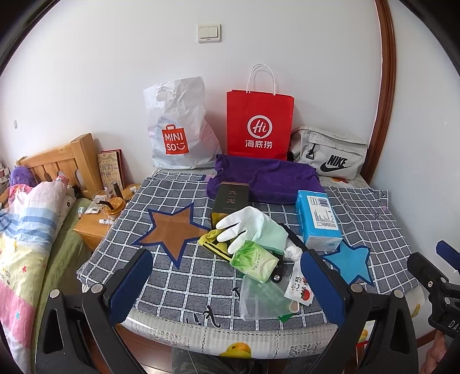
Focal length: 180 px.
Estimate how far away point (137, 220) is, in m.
0.42
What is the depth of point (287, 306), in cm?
26.4
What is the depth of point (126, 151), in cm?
77.3
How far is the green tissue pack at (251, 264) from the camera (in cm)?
32.2
